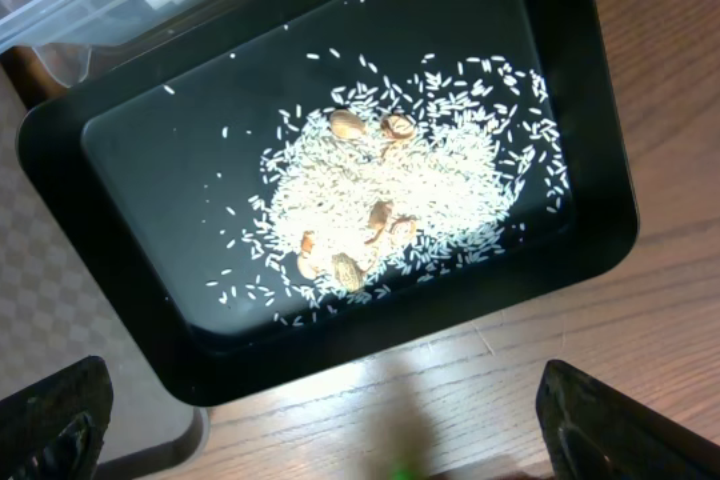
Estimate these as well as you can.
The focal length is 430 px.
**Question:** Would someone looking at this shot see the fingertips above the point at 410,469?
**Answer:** yes

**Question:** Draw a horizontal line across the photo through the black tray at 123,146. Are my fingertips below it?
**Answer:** yes

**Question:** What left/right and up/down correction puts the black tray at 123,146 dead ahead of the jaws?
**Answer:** 11.2cm to the left, 1.7cm up

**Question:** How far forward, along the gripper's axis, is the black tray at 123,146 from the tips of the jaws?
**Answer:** 17.2cm

